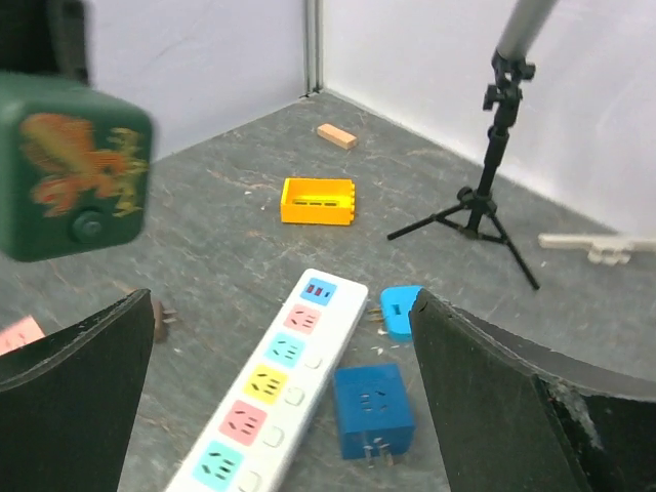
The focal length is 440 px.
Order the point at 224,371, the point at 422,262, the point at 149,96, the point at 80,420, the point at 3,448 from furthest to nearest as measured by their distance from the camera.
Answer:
1. the point at 149,96
2. the point at 422,262
3. the point at 224,371
4. the point at 80,420
5. the point at 3,448

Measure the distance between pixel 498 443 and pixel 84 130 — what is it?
14.8 cm

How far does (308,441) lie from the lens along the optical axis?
1.344ft

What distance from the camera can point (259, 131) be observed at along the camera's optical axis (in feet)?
2.663

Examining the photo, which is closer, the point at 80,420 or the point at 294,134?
the point at 80,420

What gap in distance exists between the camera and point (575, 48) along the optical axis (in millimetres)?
585

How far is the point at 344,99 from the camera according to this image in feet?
2.951

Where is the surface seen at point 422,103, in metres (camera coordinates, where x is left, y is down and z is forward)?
(-0.164, -0.251, 0.795)

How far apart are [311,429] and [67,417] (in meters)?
0.362

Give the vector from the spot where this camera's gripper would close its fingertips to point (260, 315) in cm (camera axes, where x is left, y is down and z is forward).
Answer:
(6.4, 6.3, 36.3)

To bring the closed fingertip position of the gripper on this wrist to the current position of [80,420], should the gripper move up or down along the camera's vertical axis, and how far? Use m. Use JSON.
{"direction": "down", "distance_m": 0.020}

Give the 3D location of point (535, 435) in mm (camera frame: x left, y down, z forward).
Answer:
(-35, 33, 79)

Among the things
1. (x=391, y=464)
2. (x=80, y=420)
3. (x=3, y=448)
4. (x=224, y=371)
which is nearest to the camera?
(x=3, y=448)

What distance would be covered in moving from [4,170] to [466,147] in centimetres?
72.0

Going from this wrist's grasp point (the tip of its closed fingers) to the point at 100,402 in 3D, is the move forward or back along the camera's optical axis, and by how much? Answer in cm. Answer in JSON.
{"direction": "back", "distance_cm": 4.9}

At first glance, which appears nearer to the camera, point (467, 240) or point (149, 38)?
point (467, 240)

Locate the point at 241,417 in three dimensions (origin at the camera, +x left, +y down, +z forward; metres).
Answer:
(0.079, 0.155, 0.392)

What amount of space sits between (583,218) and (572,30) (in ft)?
0.797

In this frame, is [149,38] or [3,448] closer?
[3,448]

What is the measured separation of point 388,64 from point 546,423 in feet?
2.692

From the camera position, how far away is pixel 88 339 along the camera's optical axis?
3.72 inches

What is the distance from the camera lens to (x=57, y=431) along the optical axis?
3.17 inches

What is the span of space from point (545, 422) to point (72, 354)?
9.0 cm

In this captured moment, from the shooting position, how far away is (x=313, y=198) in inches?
25.45

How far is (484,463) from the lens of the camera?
9.9 cm

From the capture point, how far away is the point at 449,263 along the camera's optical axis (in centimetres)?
57.3

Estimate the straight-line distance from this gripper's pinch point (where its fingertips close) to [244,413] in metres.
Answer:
0.287
